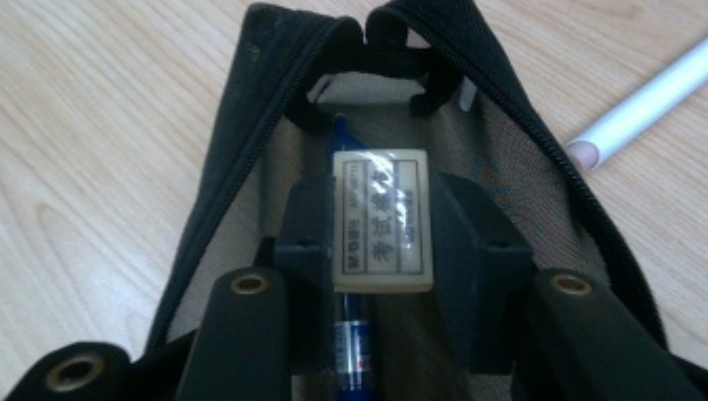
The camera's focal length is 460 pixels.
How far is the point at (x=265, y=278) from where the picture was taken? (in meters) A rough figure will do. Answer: 0.07 meters
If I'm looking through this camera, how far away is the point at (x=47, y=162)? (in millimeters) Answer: 178 millimeters
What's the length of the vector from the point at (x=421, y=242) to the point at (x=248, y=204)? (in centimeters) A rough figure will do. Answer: 9 centimeters
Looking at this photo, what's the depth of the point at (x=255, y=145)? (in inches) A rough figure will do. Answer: 4 inches
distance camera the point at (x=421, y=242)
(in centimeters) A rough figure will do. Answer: 10 centimeters
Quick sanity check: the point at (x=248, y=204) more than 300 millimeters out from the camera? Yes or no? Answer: no
